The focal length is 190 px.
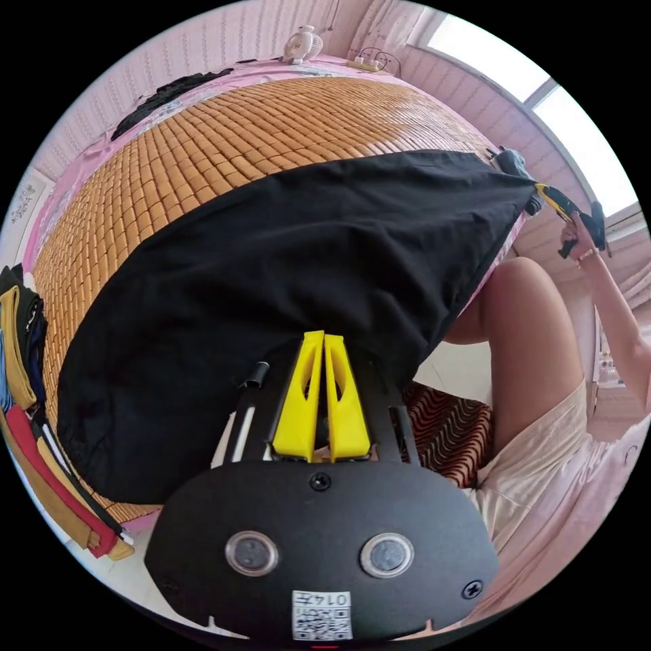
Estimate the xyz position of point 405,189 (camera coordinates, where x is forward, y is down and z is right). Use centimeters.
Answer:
(24.8, -23.4, 12.9)

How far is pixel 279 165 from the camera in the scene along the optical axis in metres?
0.239

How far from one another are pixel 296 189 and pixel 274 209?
0.047m

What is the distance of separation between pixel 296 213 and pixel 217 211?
106 millimetres

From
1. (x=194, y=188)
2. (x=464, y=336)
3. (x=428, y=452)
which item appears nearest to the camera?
(x=194, y=188)

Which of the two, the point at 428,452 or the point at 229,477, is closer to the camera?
the point at 229,477

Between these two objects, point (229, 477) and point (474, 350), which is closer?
point (229, 477)

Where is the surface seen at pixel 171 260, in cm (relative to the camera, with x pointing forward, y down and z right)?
(18.0, -8.9, -19.4)

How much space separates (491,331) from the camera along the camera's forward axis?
31.8cm

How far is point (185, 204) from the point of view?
20.6 cm

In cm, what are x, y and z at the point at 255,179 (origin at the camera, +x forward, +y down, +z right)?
(22.7, -23.5, -11.0)

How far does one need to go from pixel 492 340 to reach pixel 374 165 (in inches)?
15.67

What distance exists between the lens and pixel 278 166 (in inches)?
9.40

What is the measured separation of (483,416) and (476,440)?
0.046 meters

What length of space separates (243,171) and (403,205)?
260 millimetres

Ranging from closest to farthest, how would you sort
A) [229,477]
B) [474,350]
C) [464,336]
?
1. [229,477]
2. [464,336]
3. [474,350]

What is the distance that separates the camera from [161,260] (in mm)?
179

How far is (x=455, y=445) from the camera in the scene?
0.910 feet

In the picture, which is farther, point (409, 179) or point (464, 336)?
point (464, 336)

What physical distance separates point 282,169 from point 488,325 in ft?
1.635

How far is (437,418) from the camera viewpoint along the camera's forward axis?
0.358 m

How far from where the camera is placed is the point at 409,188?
0.250 metres

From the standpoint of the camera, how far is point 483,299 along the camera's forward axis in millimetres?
334
